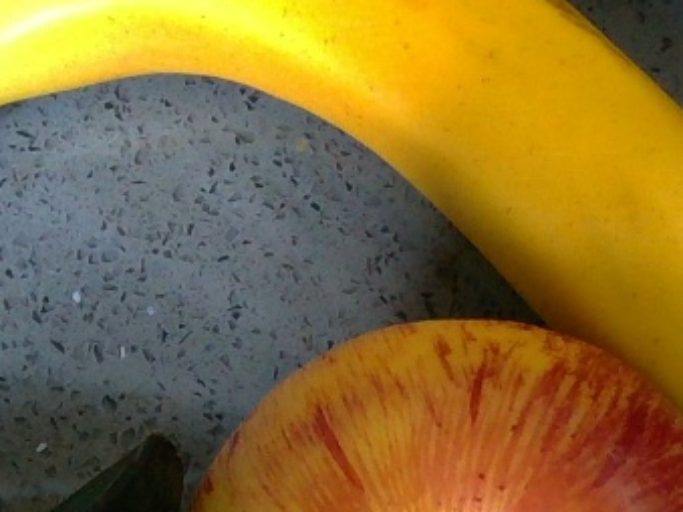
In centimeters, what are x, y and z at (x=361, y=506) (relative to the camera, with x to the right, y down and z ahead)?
(0.2, 2.6, 8.2)

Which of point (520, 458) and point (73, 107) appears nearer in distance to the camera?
point (520, 458)

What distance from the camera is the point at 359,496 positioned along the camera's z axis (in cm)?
8.3

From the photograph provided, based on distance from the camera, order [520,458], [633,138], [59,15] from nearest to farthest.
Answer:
[520,458]
[633,138]
[59,15]

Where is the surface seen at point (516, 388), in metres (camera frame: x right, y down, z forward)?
(0.019, 0.014, 0.085)

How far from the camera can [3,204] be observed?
0.589ft

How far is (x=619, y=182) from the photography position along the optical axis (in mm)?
116

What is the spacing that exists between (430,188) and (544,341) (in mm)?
45

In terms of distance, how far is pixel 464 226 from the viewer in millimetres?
133

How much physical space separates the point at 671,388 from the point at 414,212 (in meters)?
0.064

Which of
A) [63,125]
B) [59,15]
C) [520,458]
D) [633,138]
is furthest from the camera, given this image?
[63,125]

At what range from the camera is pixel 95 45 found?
152mm

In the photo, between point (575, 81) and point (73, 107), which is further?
point (73, 107)

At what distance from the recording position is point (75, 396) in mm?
166

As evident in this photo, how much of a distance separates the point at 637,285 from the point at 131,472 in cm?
7.3

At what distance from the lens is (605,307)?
11.6 centimetres

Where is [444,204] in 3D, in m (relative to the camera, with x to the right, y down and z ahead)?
(0.017, -0.008, 0.134)

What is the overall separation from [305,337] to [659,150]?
0.075 m

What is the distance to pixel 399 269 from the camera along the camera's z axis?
15.7cm

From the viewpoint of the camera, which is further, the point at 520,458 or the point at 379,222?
the point at 379,222

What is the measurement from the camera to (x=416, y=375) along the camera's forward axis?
0.088 m

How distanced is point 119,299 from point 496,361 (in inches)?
3.95

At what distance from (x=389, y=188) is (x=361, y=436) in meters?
0.084
